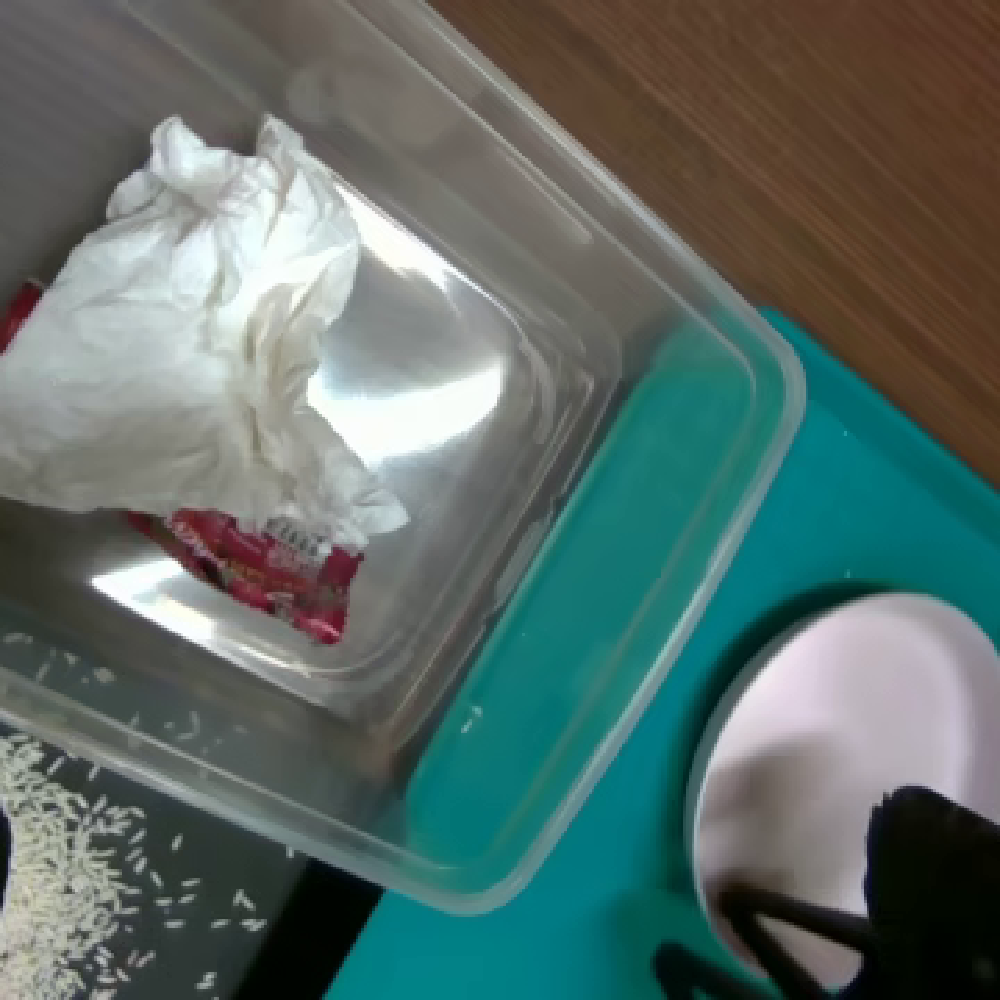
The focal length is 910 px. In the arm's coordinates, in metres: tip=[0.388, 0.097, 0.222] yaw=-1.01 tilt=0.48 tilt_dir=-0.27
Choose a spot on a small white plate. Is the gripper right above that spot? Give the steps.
Small white plate: at (862, 712)
Where the gripper would land: (219, 534)
Gap right in the picture ~ 0.298 m
Gap up in the picture ~ -0.109 m
Picture right, in the arm's axes = (cos(yaw), sin(yaw)) = (cos(-1.01), sin(-1.01)) = (0.532, -0.847)
Picture up, in the arm's axes = (-sin(yaw), cos(yaw)) = (0.847, 0.532)
Move = gap right * picture right + gap up * picture up = 0.298 * (0.532, -0.847) + (-0.109) * (0.847, 0.532) = (0.066, -0.310) m
Goal = tip + move = (0.388, 0.097) + (0.066, -0.310) = (0.454, -0.213) m
Distance to move = sqrt(0.066**2 + (-0.310)**2) = 0.317 m
Lined up (within 0.02 m)? 0.317 >= 0.02, so no
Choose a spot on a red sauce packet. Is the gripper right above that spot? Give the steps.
Red sauce packet: at (276, 568)
Where the gripper would land: (219, 534)
Gap right in the picture ~ 0.017 m
Gap up in the picture ~ -0.012 m
Picture right, in the arm's axes = (cos(yaw), sin(yaw)) = (cos(-1.01), sin(-1.01)) = (0.532, -0.847)
Picture up, in the arm's axes = (-sin(yaw), cos(yaw)) = (0.847, 0.532)
Move = gap right * picture right + gap up * picture up = 0.017 * (0.532, -0.847) + (-0.012) * (0.847, 0.532) = (-0.001, -0.021) m
Goal = tip + move = (0.388, 0.097) + (-0.001, -0.021) = (0.387, 0.076) m
Distance to move = sqrt((-0.001)**2 + (-0.021)**2) = 0.021 m
Lined up (within 0.02 m)? 0.021 >= 0.02, so no
